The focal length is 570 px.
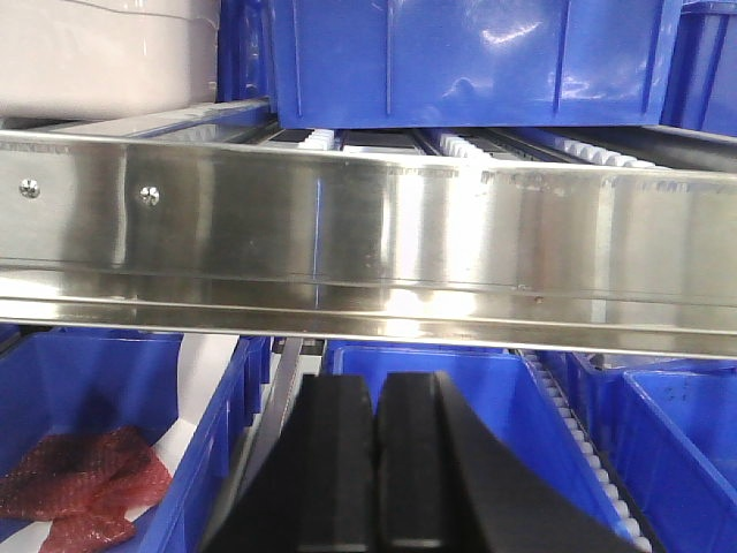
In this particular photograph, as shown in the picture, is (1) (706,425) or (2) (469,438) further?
(1) (706,425)

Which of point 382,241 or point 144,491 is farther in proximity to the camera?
point 144,491

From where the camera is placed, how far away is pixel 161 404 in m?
0.916

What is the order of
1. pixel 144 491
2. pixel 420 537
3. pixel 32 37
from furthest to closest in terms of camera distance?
pixel 144 491, pixel 32 37, pixel 420 537

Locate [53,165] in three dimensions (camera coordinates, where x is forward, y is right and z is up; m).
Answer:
(0.256, -0.140, 0.041)

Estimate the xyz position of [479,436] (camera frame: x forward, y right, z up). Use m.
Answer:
(0.091, 0.018, -0.028)

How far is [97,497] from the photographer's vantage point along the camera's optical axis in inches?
31.68

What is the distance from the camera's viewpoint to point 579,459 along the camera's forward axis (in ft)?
2.420

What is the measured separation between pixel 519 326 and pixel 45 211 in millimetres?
236

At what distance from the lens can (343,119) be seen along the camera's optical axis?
636mm

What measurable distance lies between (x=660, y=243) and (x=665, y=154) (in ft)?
1.252

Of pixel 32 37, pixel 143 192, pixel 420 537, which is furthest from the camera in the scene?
pixel 32 37

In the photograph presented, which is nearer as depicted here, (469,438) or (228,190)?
(469,438)

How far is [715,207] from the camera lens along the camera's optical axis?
26.8 centimetres

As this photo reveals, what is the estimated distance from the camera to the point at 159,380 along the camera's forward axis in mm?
899

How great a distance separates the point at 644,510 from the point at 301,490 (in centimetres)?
88.2

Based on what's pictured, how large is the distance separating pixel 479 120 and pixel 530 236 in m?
0.394

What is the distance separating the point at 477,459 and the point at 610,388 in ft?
2.909

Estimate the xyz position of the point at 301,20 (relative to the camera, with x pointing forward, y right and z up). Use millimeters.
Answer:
(596, -70, 247)

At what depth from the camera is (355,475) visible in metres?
0.082

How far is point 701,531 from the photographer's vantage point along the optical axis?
664 millimetres

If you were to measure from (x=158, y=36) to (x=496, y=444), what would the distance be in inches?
20.43

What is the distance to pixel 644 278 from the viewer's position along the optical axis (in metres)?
0.285
